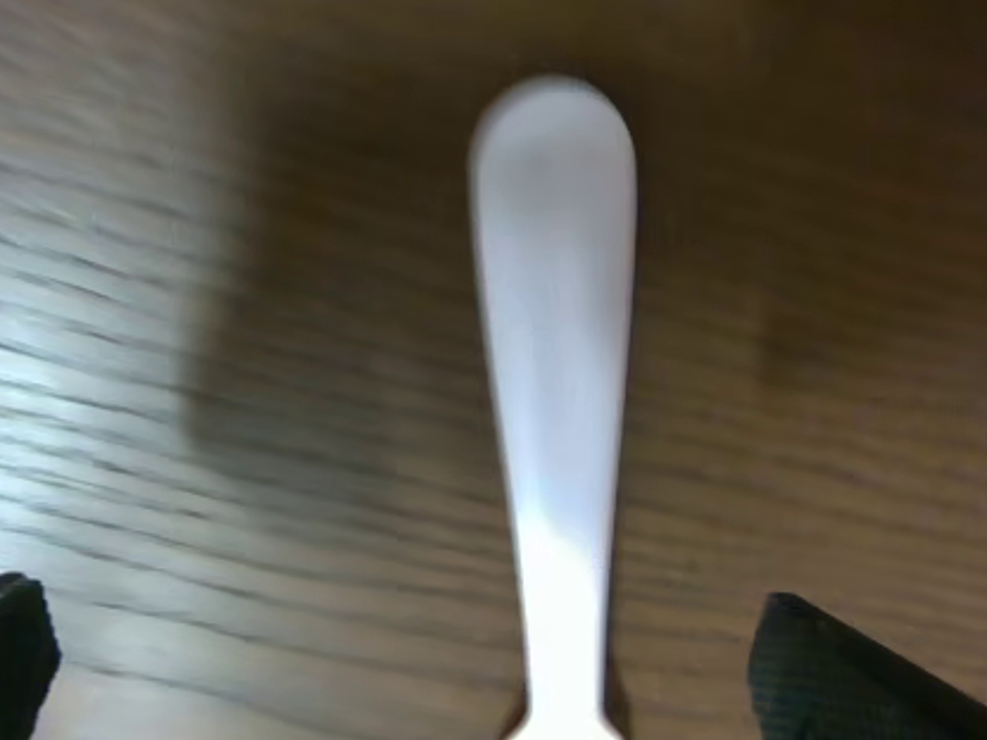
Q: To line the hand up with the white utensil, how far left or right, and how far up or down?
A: Right 2.1 centimeters / up 5.4 centimeters
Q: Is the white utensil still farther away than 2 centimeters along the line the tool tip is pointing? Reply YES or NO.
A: YES
